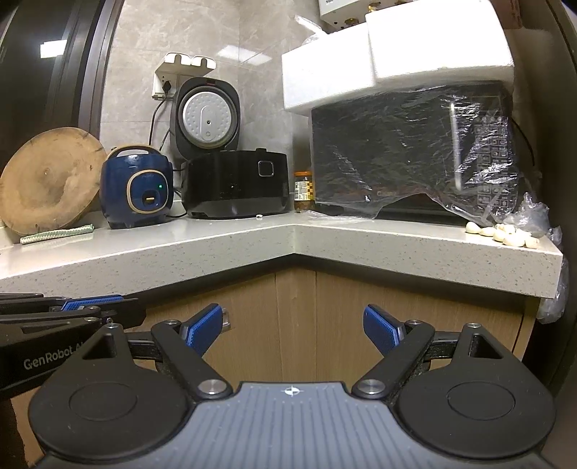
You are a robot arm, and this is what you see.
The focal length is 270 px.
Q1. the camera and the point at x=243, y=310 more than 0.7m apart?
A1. No

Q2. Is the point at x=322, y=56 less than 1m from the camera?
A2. Yes

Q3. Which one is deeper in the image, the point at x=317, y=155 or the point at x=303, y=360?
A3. The point at x=317, y=155

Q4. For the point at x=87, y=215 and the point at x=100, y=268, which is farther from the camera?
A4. The point at x=87, y=215

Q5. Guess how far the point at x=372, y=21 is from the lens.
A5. 0.379m

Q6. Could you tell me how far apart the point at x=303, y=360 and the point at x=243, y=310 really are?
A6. 0.186m

